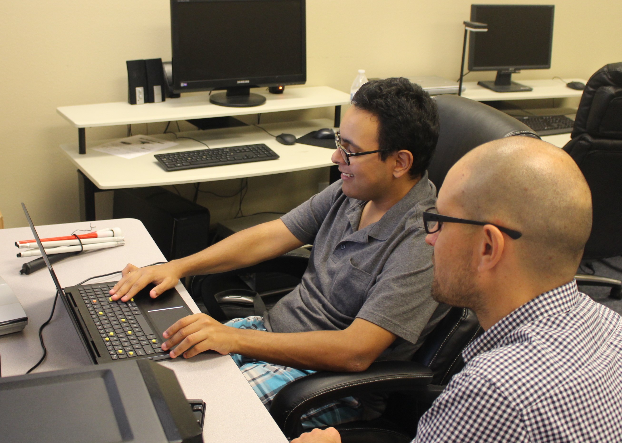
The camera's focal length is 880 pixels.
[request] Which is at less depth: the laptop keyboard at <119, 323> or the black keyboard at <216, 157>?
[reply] laptop keyboard
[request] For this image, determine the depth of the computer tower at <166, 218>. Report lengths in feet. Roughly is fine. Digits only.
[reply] 9
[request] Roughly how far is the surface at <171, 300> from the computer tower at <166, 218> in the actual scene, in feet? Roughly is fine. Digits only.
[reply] 3
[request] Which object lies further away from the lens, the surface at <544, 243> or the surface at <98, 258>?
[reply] surface at <98, 258>
